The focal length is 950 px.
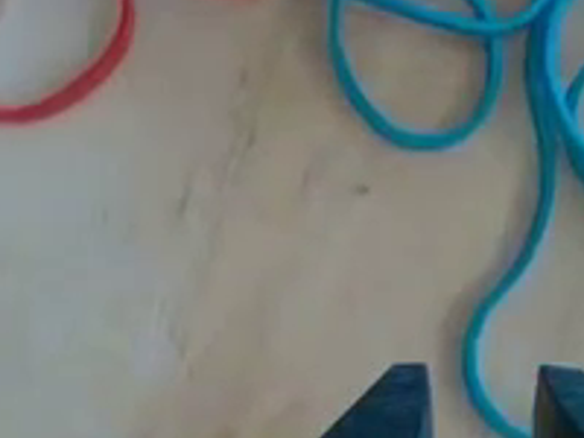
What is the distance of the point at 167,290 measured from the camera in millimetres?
157

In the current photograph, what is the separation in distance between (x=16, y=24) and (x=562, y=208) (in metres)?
0.098

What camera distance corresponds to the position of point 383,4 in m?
0.172

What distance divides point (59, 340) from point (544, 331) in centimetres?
7.9

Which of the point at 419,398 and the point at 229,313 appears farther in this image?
the point at 229,313

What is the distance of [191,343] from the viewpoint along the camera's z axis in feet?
0.510

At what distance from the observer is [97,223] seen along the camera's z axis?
0.159 m

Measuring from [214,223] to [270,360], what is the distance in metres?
0.024

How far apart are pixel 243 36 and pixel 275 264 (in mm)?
41

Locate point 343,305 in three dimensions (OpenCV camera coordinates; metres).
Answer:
(0.009, 0.014, 0.159)

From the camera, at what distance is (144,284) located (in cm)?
15.7

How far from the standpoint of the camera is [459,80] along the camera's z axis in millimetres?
171

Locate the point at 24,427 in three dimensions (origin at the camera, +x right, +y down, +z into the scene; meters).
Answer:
(-0.040, 0.032, 0.150)

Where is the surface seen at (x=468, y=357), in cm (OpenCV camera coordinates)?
(3.0, 2.3, 15.6)

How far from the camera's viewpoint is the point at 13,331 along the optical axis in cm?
15.4

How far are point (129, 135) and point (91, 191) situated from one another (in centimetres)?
1.1

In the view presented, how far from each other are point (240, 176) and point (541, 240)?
53mm

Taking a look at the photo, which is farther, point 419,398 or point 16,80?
point 16,80

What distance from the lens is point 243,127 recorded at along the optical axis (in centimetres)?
16.5

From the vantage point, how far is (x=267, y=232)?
16.1cm
